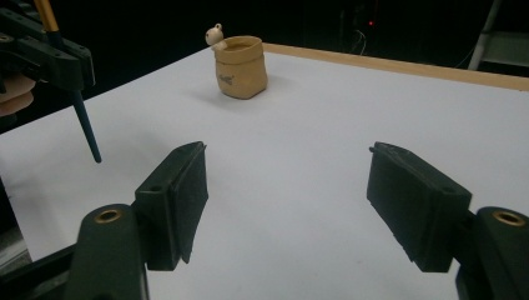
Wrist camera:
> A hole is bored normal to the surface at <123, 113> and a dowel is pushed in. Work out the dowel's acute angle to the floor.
90 deg.
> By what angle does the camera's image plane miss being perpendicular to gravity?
53 deg.
